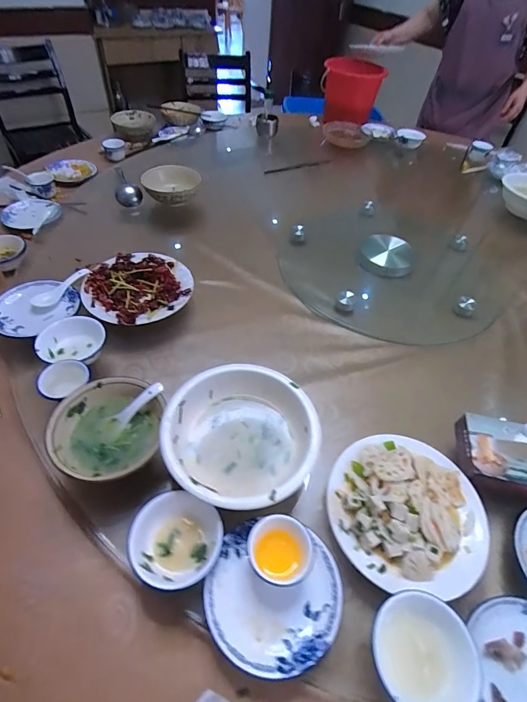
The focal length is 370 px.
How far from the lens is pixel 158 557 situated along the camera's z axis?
467 mm

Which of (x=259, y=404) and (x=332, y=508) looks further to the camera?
(x=259, y=404)

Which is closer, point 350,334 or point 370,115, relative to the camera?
point 350,334

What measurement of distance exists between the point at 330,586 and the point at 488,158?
5.081 ft

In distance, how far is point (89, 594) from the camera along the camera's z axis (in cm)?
48.2

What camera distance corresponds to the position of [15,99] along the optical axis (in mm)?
1891

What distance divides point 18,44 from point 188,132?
1.336 metres

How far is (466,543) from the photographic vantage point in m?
0.503

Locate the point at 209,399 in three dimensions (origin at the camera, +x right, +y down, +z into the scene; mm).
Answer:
(-87, 78, 592)

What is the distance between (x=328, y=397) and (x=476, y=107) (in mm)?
1707

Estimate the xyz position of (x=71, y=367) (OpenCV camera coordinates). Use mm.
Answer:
(-305, 27, 589)

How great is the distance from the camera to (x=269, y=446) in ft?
1.801

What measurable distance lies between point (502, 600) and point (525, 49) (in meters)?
1.960

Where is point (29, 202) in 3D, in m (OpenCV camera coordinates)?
(-0.635, -0.403, 1.008)

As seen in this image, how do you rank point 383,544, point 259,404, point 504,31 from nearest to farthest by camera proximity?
1. point 383,544
2. point 259,404
3. point 504,31

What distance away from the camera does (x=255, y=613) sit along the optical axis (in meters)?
0.439

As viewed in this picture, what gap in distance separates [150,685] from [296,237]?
0.927 metres

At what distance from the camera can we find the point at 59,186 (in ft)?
3.624

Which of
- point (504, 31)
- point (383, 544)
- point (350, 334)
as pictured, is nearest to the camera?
point (383, 544)

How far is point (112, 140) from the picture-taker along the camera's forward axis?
50.52 inches

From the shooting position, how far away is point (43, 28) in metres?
1.901

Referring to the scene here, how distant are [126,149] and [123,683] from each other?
4.752 ft
